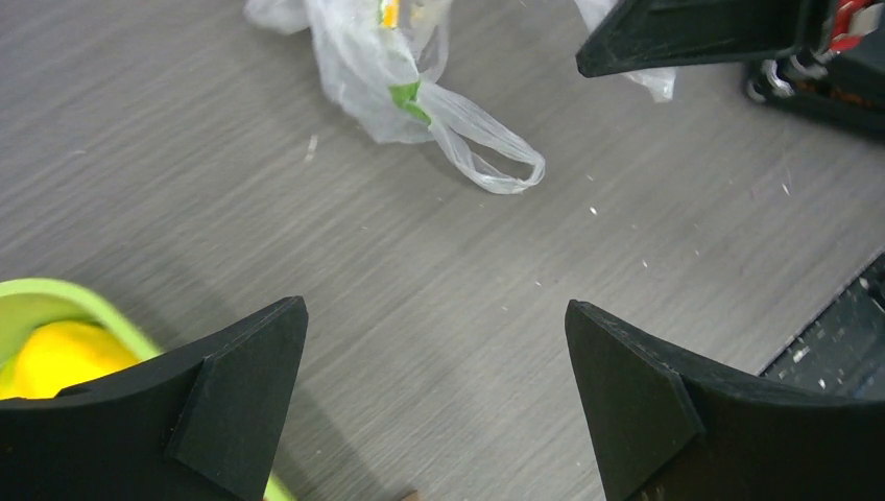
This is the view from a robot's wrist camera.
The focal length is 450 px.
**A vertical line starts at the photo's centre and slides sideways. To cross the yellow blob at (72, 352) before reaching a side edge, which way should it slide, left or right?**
left

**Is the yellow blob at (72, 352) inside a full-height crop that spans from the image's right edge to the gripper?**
no

